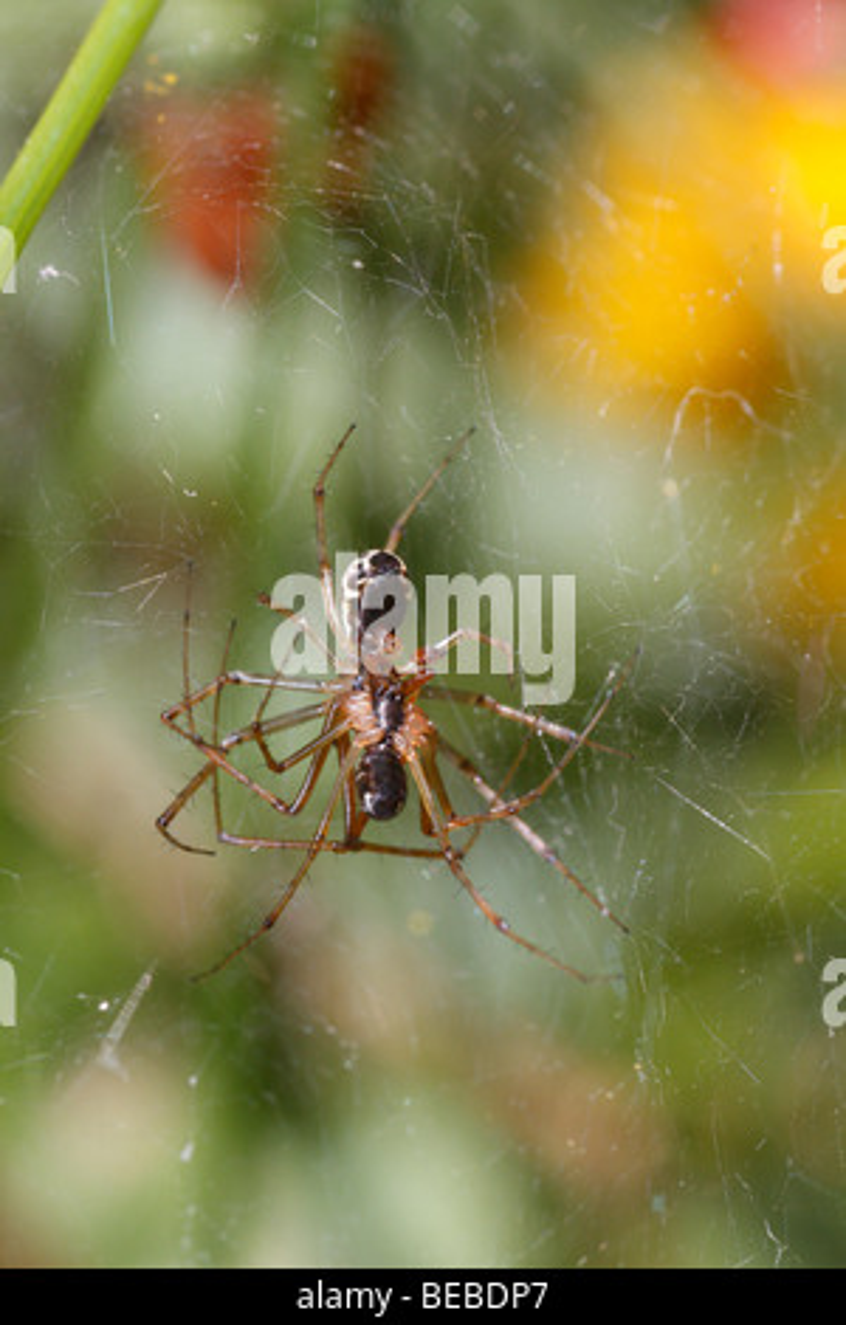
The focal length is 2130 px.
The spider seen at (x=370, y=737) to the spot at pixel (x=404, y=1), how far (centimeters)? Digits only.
2.5
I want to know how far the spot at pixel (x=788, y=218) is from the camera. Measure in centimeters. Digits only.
6.9
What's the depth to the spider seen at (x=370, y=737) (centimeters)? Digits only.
7.5
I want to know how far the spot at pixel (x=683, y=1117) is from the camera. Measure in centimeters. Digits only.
7.1
